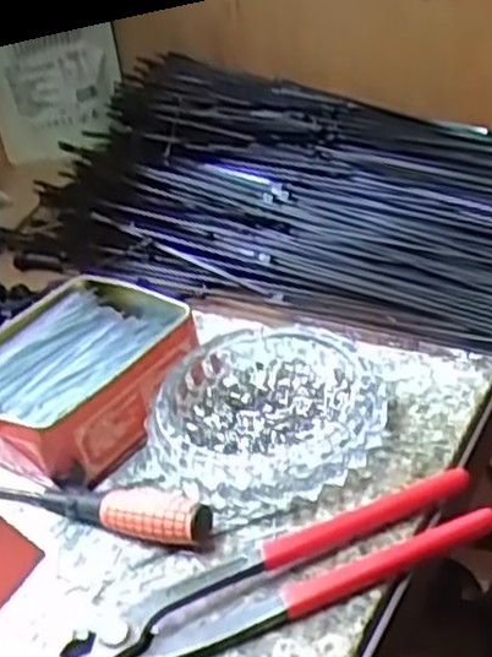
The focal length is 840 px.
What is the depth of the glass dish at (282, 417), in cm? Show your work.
Opposite edges: (149, 421), (387, 421)
Real size ≈ 12.8 cm
Size in pixels = 387 - 149 = 238 px
Distance from the camera = focal length × real size / size in pixels = 840 × 12.8 / 238 = 45.2 cm
